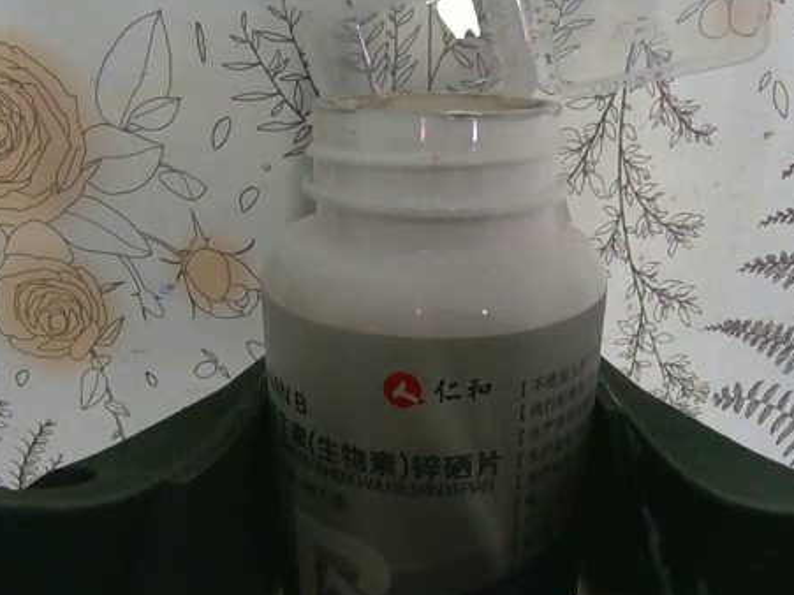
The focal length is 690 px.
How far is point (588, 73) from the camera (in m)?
0.15
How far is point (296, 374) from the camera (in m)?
0.09
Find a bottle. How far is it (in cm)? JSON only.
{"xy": [433, 301], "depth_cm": 8.3}
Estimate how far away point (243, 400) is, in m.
0.10
